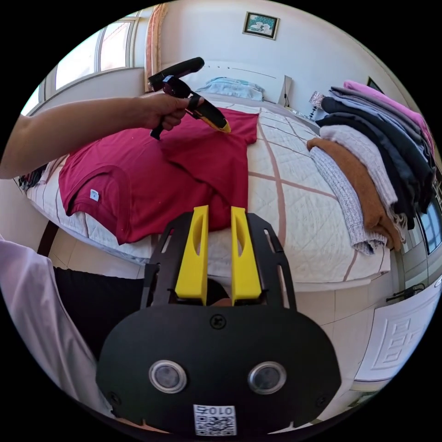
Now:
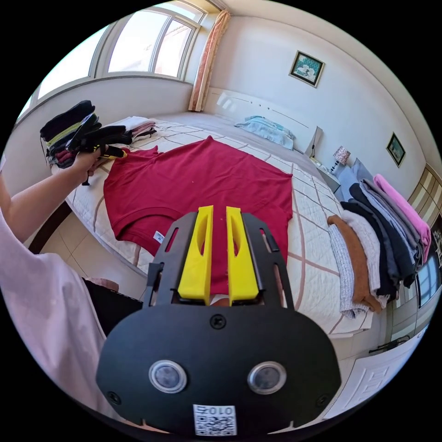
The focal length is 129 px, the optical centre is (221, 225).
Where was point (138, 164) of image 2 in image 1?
[86, 146]
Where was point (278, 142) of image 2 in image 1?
[245, 96]
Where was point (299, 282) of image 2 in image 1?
[276, 206]
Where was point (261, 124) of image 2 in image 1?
[223, 83]
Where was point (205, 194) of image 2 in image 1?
[143, 142]
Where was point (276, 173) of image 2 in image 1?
[237, 114]
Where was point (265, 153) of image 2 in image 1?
[228, 103]
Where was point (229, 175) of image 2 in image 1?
hidden
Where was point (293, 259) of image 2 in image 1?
[261, 179]
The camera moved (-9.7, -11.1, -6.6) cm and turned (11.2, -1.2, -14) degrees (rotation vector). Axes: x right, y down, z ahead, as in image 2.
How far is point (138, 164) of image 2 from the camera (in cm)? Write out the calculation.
Match in image 1: (86, 146)
Lens distortion: too large to triangulate
Estimated depth ≈ 39.5 cm
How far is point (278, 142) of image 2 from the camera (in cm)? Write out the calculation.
Match in image 1: (245, 96)
Lens distortion: too large to triangulate
Estimated depth ≈ 140.5 cm
